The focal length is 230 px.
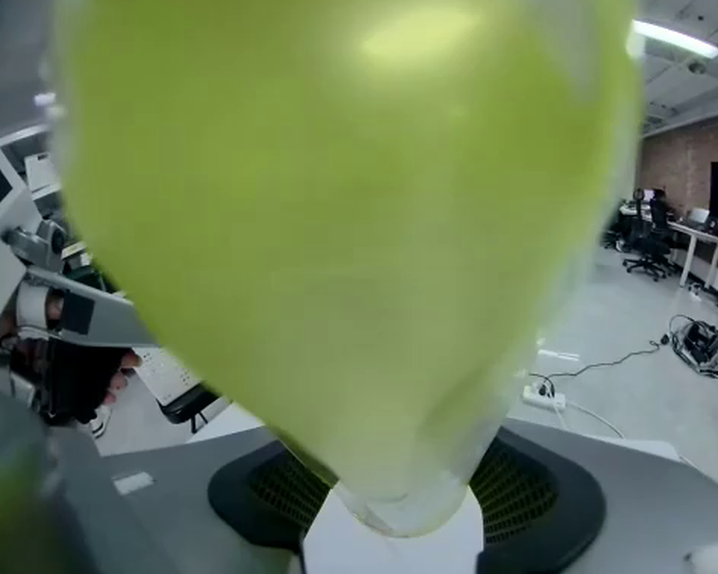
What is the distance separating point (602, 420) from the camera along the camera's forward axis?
53.5 cm

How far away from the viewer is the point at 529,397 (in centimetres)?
75.1

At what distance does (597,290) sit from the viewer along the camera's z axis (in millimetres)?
1495

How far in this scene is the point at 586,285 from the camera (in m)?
1.608

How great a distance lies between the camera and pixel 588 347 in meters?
0.922

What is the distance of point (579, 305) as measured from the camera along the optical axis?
1.340 m

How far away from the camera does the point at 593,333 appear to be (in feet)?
3.314
